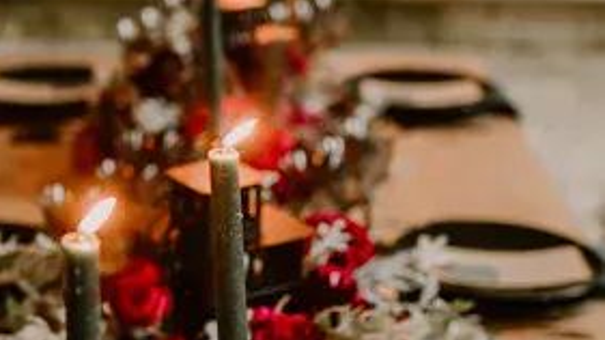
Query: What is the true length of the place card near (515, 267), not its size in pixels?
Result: 0.16 m.
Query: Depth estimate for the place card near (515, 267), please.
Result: 2.56 m.
